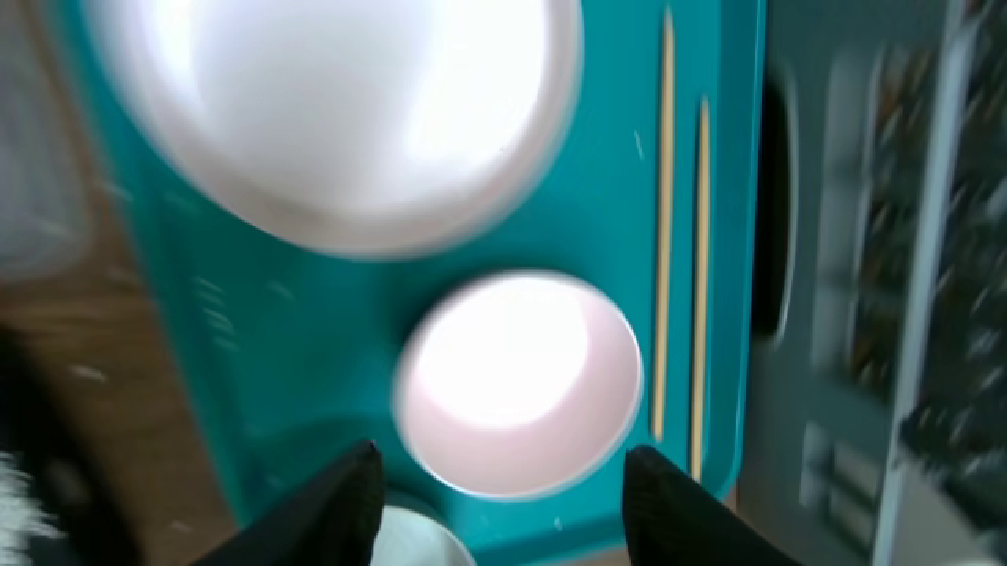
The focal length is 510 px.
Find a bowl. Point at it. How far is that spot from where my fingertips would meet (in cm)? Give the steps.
Where the fingertips would meet: at (500, 465), depth ≈ 9.5 cm
Bowl: at (520, 382), depth ≈ 28.6 cm
Forward = object depth - fingertip depth = 28.6 - 9.5 = 19.1 cm
Right of the fingertips ≈ 0.9 cm
Down from the fingertips ≈ 2.1 cm
Distance = √(forward² + right² + down²) = √(19.1² + 0.9² + 2.1²) = 19.2 cm
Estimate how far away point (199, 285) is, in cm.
24.2
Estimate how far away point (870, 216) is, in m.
0.224
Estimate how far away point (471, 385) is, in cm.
28.0
